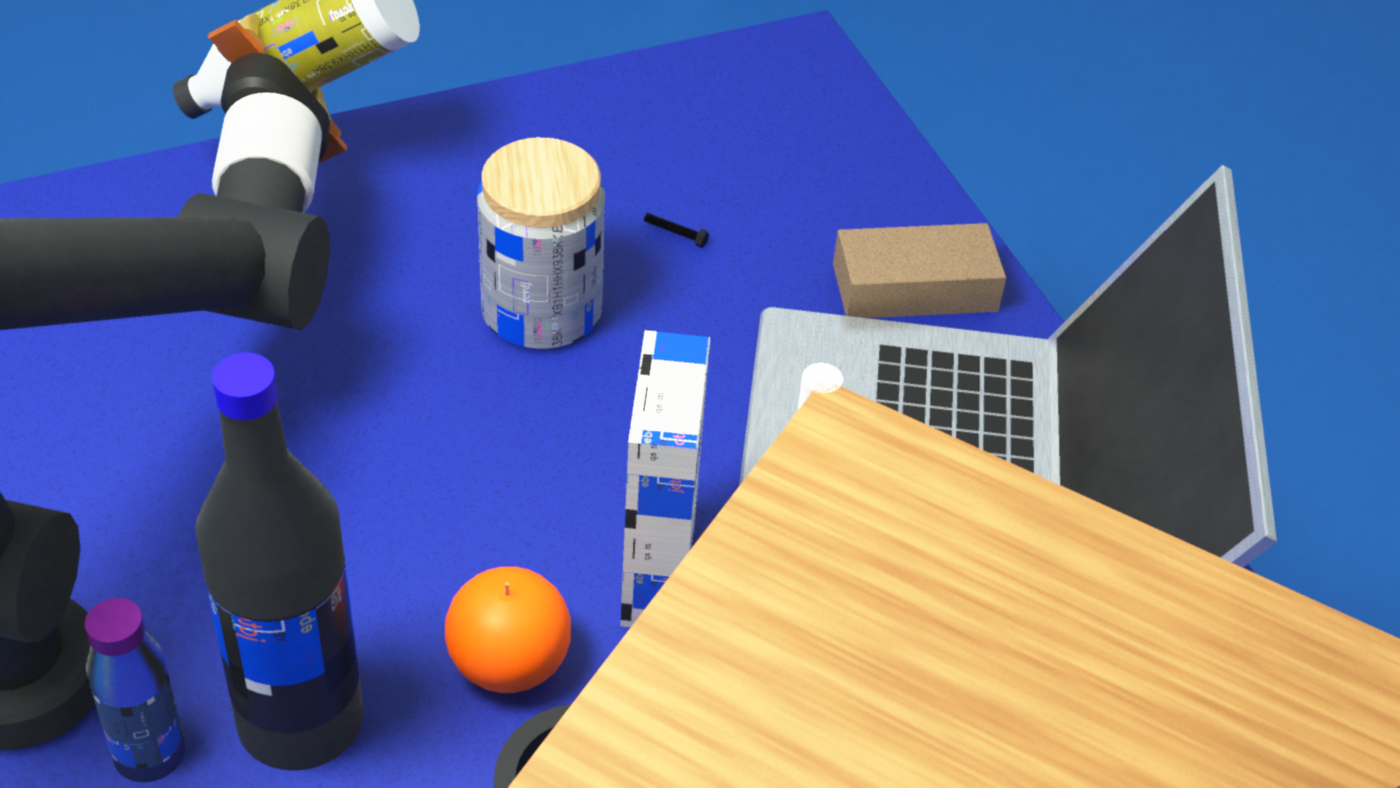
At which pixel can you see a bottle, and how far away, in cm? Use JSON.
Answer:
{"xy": [277, 583], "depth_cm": 102.5}

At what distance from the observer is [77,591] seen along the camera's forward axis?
4.052 feet

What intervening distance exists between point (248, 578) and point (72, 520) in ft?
0.50

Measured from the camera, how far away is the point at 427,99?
1.59 meters

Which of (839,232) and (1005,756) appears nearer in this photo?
(1005,756)

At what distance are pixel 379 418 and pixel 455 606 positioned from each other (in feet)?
0.73

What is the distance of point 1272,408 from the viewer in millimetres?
2454

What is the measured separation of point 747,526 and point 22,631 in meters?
0.69

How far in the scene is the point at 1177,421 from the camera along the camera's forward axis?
3.968 feet

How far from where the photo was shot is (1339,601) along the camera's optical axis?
224.8 centimetres

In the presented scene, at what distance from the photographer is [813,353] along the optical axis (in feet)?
4.59

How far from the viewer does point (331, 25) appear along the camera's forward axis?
4.493 ft

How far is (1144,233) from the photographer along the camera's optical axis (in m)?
2.67

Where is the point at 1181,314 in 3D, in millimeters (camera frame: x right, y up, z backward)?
(312, 51, -1260)

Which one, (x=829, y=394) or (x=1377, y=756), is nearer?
(x=1377, y=756)

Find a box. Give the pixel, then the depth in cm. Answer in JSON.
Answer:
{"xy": [918, 270], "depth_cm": 143.0}

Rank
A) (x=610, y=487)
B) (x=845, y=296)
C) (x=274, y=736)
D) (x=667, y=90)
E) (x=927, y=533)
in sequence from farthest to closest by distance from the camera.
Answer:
(x=667, y=90) > (x=845, y=296) > (x=610, y=487) > (x=274, y=736) > (x=927, y=533)

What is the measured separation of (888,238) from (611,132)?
264 mm

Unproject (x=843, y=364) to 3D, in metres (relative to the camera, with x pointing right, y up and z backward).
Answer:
(0.103, 0.021, -1.394)
